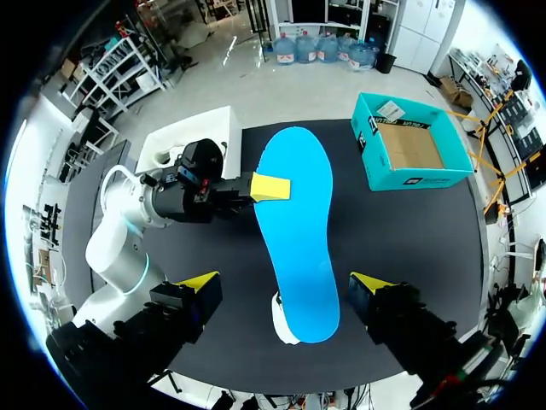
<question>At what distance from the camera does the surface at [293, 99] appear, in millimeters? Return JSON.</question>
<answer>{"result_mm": 1616}</answer>
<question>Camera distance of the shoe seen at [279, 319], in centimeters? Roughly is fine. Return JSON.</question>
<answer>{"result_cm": 40}</answer>
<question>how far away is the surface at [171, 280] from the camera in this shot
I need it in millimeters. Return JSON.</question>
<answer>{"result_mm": 501}</answer>
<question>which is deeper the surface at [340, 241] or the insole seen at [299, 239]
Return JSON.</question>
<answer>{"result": "surface at [340, 241]"}</answer>
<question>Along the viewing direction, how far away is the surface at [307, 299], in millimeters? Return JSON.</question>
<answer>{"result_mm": 167}</answer>
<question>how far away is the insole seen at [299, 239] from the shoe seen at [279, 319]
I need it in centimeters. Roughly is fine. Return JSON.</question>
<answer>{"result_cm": 34}</answer>
